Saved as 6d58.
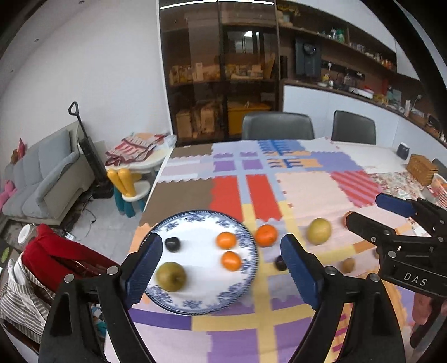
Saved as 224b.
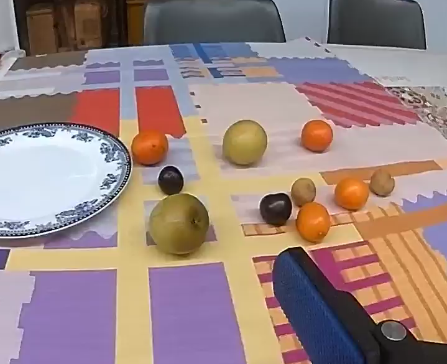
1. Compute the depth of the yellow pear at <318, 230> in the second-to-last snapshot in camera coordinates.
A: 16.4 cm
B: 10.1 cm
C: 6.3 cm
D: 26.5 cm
D
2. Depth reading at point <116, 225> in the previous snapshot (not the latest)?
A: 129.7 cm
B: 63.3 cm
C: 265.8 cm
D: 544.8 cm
A
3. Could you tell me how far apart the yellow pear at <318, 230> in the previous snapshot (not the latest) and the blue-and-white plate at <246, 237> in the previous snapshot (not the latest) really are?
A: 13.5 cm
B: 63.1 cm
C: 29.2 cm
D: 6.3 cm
A
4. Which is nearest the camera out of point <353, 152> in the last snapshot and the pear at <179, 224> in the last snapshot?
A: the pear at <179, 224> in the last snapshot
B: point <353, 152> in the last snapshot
A
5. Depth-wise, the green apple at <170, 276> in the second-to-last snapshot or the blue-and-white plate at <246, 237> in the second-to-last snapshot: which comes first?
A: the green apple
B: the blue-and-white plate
A
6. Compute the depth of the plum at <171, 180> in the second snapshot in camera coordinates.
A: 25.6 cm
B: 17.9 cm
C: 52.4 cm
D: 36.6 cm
D
